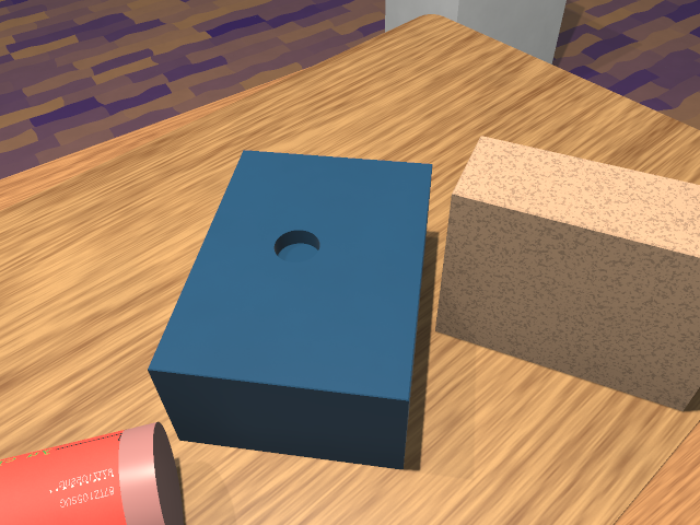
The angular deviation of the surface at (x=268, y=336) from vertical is 90°.
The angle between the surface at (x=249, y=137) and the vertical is 90°.
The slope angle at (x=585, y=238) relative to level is 90°.
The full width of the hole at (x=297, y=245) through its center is 2.6cm.
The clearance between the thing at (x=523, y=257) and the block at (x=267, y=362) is 1.1cm.
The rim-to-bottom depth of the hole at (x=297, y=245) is 1.1cm.
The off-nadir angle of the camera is 43°.
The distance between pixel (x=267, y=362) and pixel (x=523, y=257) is 13.9cm.
